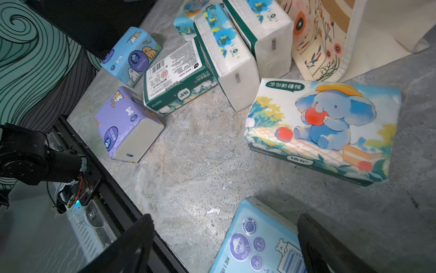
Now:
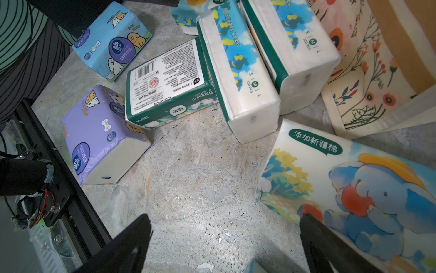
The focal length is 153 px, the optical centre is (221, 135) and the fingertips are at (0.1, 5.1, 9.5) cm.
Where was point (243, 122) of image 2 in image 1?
[230, 80]
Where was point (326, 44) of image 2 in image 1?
[282, 15]
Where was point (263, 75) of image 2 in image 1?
[241, 44]
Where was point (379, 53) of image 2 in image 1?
[323, 16]
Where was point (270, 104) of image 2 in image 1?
[246, 61]
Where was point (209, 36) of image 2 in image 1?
[202, 29]
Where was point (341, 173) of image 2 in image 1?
[303, 100]
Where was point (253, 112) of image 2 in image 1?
[235, 69]
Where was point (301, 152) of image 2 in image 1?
[274, 94]
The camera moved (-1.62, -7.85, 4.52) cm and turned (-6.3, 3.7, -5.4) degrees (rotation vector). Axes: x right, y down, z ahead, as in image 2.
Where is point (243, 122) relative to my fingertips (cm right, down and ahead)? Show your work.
Match in image 1: (230, 80)
Lens distortion: small, but non-square pixels can throw off triangulation
Depth by eye ≈ 15.5 cm
Right of the camera = (x - centre x) * depth / focal length = (243 - 221) * 15.5 / 153 = 2.2 cm
Down from the camera = (y - centre y) * depth / focal length = (122 - 135) * 15.5 / 153 = -1.3 cm
Offset = (right, down, depth) - fingertips = (2.2, -1.3, 15.5) - (0.1, 5.1, 9.5) = (2.1, -6.4, 6.0) cm
Between the fingers? no
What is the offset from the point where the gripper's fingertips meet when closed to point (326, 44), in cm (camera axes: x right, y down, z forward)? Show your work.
Match in image 1: (282, 15)
Lens distortion: small, but non-square pixels can throw off triangulation
Depth by eye ≈ 13.9 cm
Right of the camera ≈ 9.5 cm
Down from the camera ≈ -7.6 cm
Offset = (right, down, depth) - fingertips = (9.5, -7.6, 13.9) - (0.1, 5.1, 9.5) = (9.4, -12.7, 4.4) cm
Between the fingers? no
